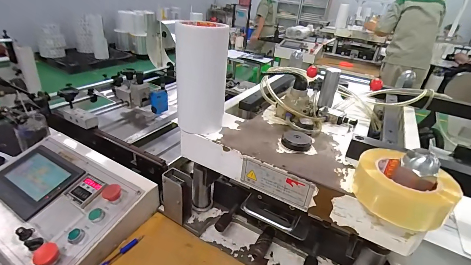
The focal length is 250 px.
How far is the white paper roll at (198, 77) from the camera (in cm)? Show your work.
Opposite edges: (202, 21), (197, 134)
True size ≈ 22.6 cm
Size in the image = √((202 - 197)² + (134 - 21)²) = 113 px
Depth = focal length · true size / size in the image = 250 · 22.6 / 113 = 50.0 cm
